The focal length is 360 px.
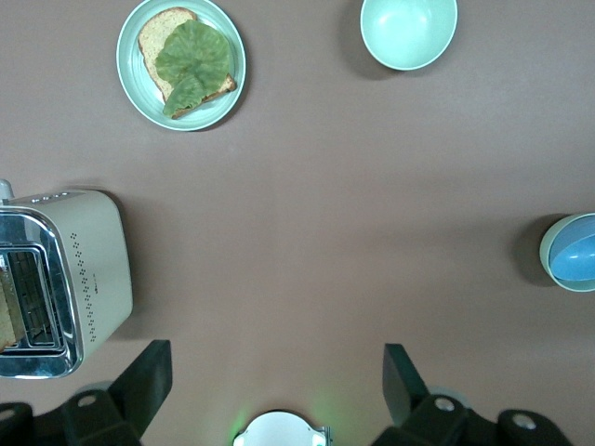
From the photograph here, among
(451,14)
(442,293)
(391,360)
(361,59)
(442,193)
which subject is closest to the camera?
(391,360)

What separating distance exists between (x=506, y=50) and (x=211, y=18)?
45.8 cm

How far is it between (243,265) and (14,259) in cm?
32.9

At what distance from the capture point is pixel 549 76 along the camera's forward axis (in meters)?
0.566

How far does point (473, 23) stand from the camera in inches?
21.64

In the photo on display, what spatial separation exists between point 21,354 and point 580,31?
96.4 centimetres

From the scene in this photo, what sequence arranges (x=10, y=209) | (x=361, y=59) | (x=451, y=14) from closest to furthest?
(x=10, y=209)
(x=451, y=14)
(x=361, y=59)

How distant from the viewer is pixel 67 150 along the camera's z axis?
1.988ft

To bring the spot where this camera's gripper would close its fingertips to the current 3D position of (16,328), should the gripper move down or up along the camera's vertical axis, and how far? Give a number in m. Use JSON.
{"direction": "down", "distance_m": 0.080}

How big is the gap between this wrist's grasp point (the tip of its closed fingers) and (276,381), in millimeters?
596

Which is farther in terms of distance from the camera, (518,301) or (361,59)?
(518,301)

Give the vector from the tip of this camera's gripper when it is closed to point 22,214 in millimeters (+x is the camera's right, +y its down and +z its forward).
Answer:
(-343, -79, 290)

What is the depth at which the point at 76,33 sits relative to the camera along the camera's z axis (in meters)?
0.562

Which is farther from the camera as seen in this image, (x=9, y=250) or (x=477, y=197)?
(x=477, y=197)

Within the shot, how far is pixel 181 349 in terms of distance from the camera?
695mm

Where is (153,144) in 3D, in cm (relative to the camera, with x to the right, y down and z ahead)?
(-24.6, -13.9, 60.2)

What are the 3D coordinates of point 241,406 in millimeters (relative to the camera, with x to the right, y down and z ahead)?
(-120, 363, 724)

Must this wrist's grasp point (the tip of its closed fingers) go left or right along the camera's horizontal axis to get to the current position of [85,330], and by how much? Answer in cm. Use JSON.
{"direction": "left", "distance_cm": 30.1}

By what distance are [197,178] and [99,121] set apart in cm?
18.6

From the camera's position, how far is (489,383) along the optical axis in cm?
70.0

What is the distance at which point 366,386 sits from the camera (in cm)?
70.6

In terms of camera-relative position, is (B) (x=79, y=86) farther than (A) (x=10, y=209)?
Yes

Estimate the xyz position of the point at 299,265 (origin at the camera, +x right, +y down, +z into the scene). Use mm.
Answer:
(-1, 69, 649)

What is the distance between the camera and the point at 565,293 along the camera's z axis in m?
0.652

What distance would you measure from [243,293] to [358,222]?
9.70 inches

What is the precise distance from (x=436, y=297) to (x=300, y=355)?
277 mm

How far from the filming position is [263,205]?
624 mm
